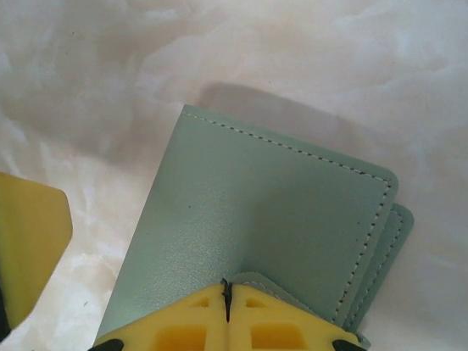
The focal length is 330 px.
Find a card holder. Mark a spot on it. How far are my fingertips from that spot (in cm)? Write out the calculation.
Where the fingertips would meet: at (229, 304), depth ~ 9.3 cm
Card holder: at (247, 197), depth ~ 10.2 cm
Ahead = object depth - fingertip depth = 10.2 - 9.3 = 0.9 cm
Right of the fingertips ~ 0.5 cm
Down from the fingertips ~ -2.9 cm
Distance = sqrt(ahead**2 + right**2 + down**2) = sqrt(0.9**2 + 0.5**2 + (-2.9)**2) = 3.1 cm
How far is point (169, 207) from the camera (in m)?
0.11
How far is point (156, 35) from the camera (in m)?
0.13
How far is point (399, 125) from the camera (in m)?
0.10
